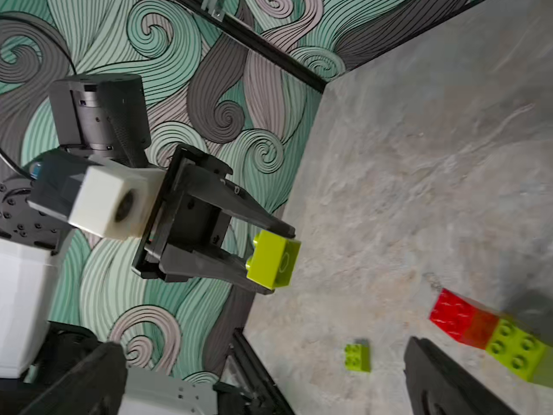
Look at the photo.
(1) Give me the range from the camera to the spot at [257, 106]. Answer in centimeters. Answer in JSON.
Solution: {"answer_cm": 82.5}
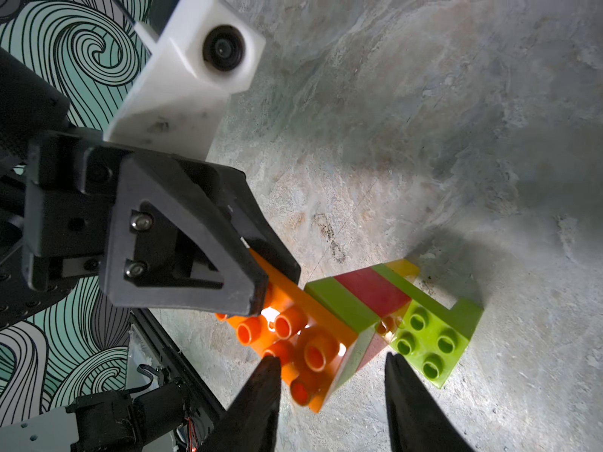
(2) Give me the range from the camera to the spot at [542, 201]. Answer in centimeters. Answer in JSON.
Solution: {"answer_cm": 13.6}
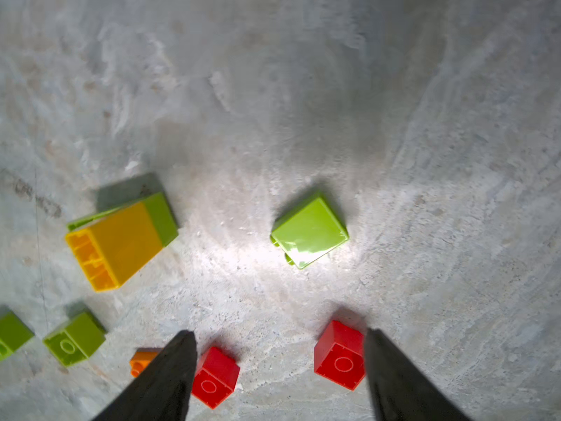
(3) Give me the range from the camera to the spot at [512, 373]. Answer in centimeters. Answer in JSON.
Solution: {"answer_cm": 18.9}
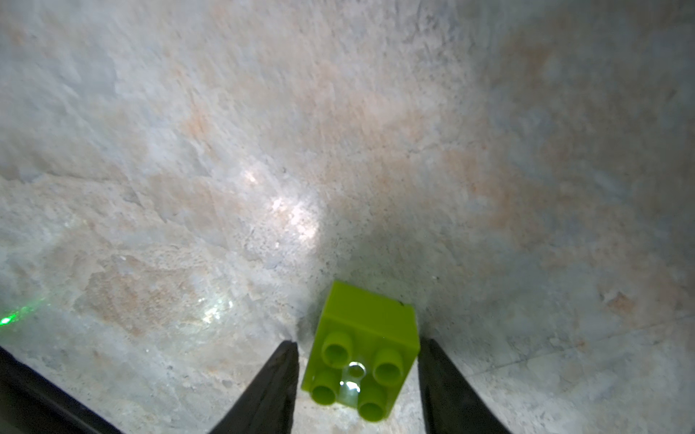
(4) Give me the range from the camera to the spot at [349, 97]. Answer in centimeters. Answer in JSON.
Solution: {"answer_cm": 7.3}
